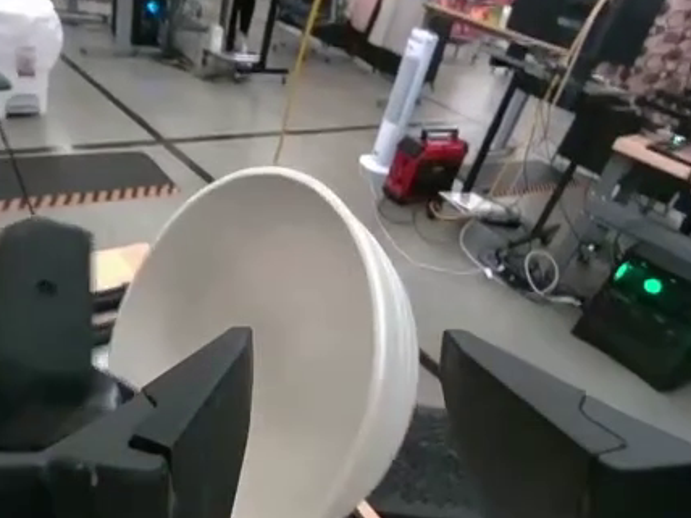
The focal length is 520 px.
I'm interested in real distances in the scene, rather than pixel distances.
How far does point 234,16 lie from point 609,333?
3.405 metres

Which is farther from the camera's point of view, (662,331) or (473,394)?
(662,331)

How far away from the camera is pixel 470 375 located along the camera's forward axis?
9.1 cm

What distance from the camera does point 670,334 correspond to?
206.6cm

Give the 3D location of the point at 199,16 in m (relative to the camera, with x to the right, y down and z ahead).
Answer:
(-1.166, -1.930, 4.038)

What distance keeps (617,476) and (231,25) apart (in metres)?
4.457

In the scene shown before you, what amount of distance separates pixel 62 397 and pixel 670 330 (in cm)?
232.1

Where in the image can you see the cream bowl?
[273, 325]

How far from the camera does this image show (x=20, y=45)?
2.434 metres

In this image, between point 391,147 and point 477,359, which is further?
point 391,147

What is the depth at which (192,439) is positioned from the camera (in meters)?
0.063

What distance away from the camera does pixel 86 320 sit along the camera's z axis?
17.1cm

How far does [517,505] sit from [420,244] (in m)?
2.679

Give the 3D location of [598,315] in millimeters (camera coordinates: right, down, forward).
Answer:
(1042, 235, 2262)

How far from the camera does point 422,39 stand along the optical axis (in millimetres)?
2690

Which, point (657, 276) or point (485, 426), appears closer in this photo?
point (485, 426)

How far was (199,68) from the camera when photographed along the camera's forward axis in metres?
4.088

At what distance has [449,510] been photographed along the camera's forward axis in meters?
0.895
